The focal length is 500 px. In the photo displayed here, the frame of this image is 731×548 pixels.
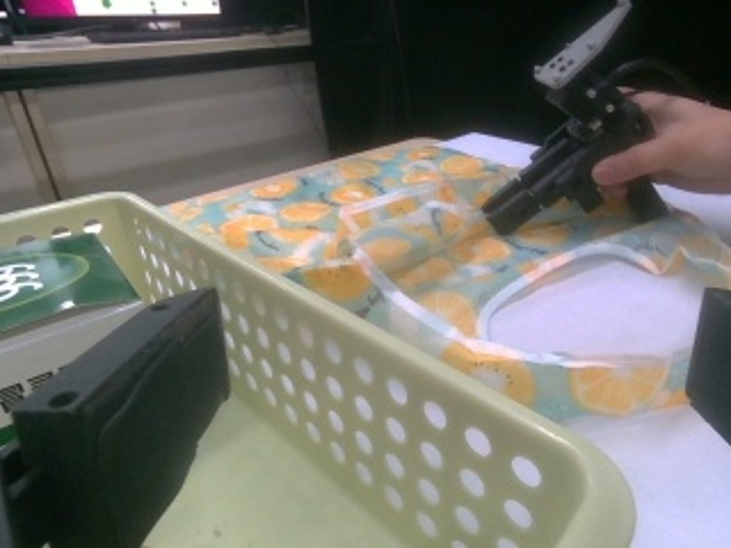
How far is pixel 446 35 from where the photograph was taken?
4.220 feet

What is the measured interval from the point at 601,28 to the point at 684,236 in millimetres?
165

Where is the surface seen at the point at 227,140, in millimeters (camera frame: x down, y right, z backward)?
(-446, -457, -1697)

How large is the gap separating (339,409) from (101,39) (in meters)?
1.717

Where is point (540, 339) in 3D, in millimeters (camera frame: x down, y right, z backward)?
(38, 102, -283)

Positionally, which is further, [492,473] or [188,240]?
[188,240]

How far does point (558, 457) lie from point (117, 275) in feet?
0.579

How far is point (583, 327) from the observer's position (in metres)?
0.291

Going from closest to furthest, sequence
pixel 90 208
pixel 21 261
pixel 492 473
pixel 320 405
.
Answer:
pixel 492 473
pixel 320 405
pixel 21 261
pixel 90 208

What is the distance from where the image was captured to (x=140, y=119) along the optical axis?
1.500 metres

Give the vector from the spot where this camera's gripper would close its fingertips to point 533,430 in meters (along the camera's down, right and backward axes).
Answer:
(0.031, 0.022, -0.006)

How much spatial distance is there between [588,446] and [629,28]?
1.129 ft

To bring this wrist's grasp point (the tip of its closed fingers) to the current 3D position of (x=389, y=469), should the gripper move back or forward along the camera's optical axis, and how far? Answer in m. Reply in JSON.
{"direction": "forward", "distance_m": 0.056}

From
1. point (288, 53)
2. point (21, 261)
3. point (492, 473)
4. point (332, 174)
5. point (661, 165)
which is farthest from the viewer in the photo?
point (288, 53)

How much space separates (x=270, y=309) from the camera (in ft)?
0.638

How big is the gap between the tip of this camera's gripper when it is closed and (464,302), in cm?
21.1

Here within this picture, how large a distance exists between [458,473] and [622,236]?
30.2 centimetres

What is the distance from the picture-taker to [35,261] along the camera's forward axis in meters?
0.217

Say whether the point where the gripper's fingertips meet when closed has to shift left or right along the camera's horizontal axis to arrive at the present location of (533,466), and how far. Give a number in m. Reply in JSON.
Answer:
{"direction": "right", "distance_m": 0.023}

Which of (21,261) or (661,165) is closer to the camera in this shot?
(21,261)

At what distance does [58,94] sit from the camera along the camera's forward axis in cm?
135.2

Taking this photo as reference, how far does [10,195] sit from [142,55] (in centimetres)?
54.4

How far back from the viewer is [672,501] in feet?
0.623

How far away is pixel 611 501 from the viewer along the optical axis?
99 millimetres

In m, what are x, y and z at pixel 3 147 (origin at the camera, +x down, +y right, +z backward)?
(-0.313, -0.890, -1.296)

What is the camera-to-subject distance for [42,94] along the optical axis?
133.1 cm

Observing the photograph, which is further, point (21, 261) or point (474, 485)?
point (21, 261)
